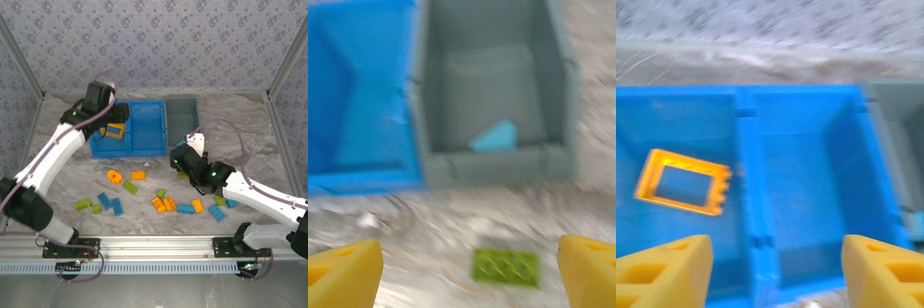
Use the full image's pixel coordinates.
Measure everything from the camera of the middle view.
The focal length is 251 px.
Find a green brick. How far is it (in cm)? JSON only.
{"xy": [506, 266], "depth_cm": 23.6}
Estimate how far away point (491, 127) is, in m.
0.329
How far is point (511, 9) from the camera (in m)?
0.339
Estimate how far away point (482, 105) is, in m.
0.348
